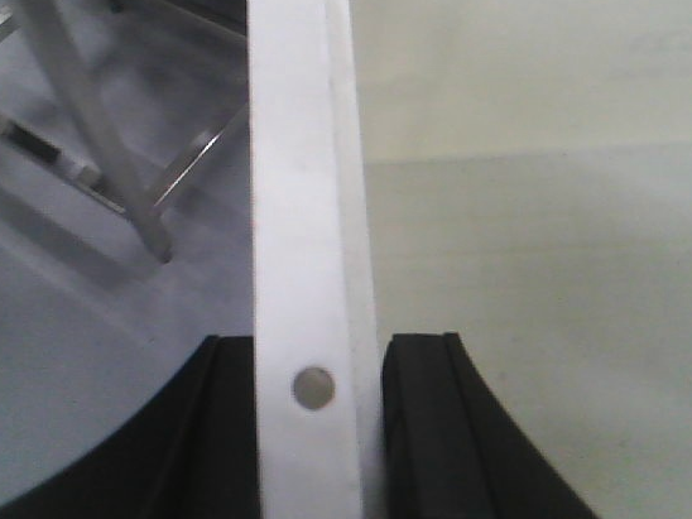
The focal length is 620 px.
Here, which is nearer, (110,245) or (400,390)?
(400,390)

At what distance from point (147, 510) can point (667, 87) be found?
31.0cm

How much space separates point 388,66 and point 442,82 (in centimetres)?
2.9

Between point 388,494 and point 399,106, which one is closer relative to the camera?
point 388,494

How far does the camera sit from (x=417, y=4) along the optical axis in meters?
0.244

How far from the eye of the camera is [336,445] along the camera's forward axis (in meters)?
0.090

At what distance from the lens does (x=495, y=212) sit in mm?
339

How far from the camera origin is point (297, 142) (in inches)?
4.44

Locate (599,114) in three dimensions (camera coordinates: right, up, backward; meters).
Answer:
(0.128, 0.074, -0.318)

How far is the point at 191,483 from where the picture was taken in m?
0.081

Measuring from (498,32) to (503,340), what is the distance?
148 millimetres

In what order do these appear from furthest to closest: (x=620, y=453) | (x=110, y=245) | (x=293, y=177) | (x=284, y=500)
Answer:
(x=110, y=245)
(x=620, y=453)
(x=293, y=177)
(x=284, y=500)

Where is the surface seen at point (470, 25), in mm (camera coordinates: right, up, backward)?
(51, 96, -253)

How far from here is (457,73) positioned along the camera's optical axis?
0.926 ft

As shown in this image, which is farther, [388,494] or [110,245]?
[110,245]

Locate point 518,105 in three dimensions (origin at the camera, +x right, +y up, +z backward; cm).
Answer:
(8.5, 7.6, -30.8)

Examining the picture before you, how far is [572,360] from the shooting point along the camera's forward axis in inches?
12.21

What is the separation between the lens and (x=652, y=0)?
24.8 centimetres

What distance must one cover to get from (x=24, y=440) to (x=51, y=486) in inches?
46.33

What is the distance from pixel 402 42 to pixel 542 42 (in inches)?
2.37

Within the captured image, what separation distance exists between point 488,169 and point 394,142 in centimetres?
5.7

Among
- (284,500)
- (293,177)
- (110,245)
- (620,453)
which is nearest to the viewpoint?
(284,500)

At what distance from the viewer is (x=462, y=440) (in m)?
0.084
